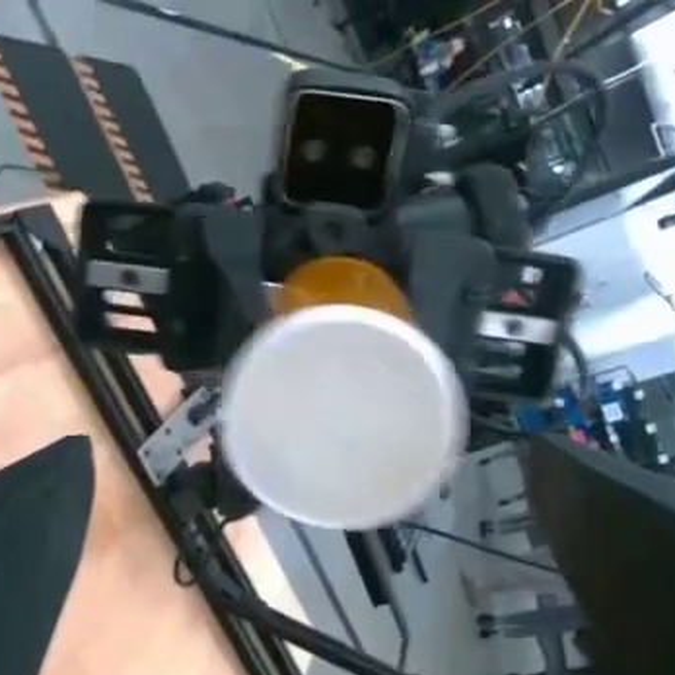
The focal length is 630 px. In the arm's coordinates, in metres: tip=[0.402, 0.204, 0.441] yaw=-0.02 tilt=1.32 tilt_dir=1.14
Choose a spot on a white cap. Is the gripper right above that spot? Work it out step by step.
White cap: pixel (345, 417)
Going straight down, the gripper lands at: (261, 484)
Gap right in the image ~ 0.003 m
Gap up in the image ~ 0.010 m
Image right, in the arm's axes = (cos(yaw), sin(yaw)) = (cos(-0.02), sin(-0.02)) = (1.000, -0.020)
Image up, in the arm's axes = (-sin(yaw), cos(yaw)) = (0.020, 1.000)
Move = gap right * image right + gap up * image up = 0.003 * (1.000, -0.020) + 0.010 * (0.020, 1.000) = (0.003, 0.010) m
Goal = tip + move = (0.402, 0.204) + (0.003, 0.010) = (0.405, 0.214) m
Distance to move = sqrt(0.003**2 + 0.010**2) = 0.010 m
Lined up (within 0.02 m)? 0.010 < 0.02, so yes
